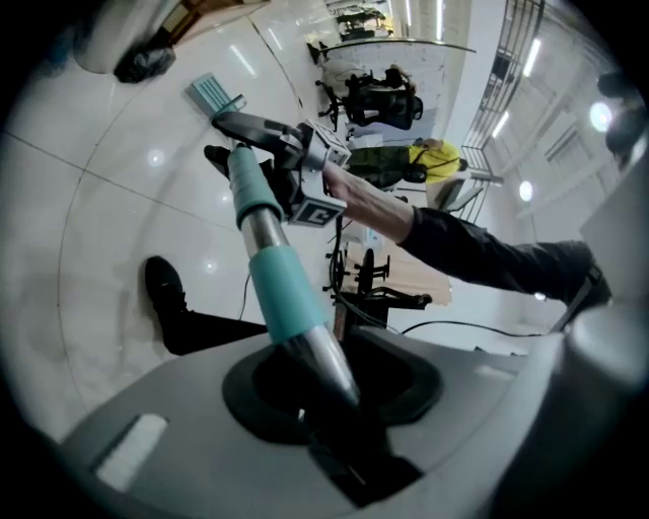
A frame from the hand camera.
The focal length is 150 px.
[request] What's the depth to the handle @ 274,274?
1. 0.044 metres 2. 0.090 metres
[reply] 2
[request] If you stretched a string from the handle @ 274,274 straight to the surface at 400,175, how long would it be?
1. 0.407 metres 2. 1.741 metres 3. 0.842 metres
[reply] 2
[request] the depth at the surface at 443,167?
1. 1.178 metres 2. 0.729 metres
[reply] 1
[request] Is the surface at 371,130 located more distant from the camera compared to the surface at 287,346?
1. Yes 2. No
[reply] 1
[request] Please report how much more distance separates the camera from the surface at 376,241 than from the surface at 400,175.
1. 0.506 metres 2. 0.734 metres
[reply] 2
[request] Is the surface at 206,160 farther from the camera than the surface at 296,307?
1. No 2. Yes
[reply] 2
